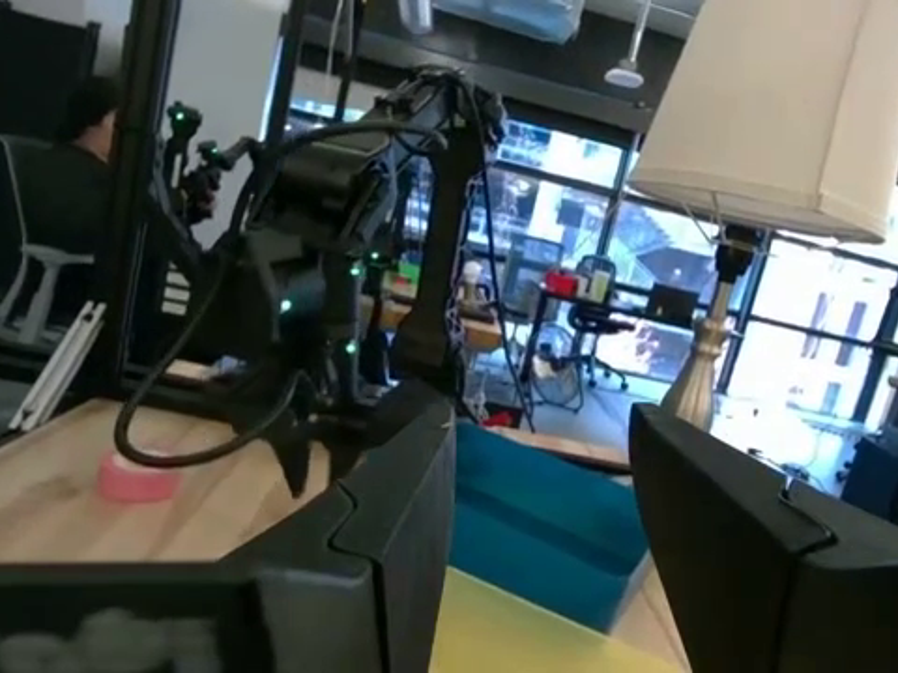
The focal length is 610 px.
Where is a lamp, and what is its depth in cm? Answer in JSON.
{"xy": [782, 113], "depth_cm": 50.7}
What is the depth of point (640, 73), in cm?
430.4
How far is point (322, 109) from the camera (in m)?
3.60
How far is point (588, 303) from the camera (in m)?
4.43
